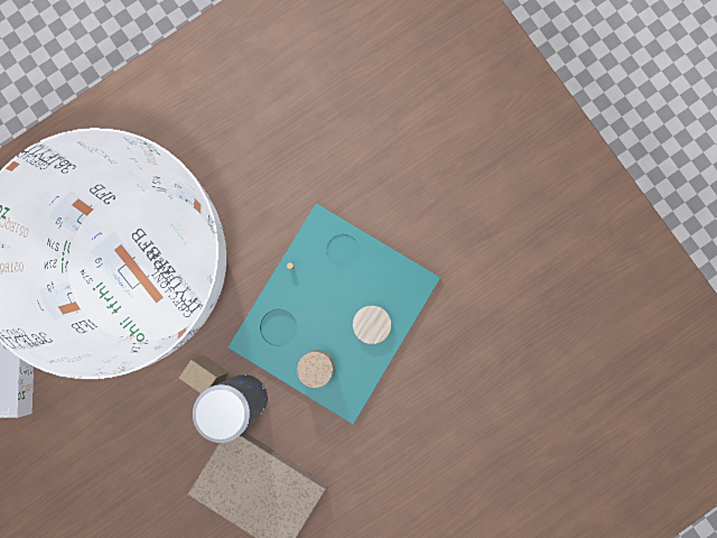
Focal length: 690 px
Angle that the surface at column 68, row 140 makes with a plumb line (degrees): 3
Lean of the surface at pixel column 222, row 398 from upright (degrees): 90
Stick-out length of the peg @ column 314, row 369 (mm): 48
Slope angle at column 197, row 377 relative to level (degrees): 0
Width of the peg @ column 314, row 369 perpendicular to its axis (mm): 37
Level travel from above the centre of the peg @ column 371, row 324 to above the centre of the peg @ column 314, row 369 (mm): 76
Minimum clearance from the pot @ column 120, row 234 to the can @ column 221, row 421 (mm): 47
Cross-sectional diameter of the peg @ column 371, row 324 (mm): 41
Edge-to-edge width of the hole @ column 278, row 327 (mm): 41
